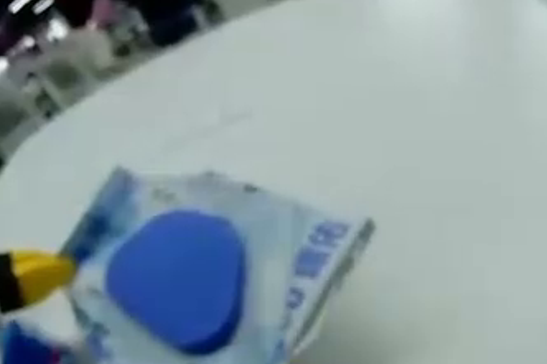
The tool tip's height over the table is 60 millimeters.
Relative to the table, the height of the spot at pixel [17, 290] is 89 millimeters.
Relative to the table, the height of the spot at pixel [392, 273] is 0 millimeters.
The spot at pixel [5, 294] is 94 millimeters above the table.
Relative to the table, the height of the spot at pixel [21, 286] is 89 millimeters.
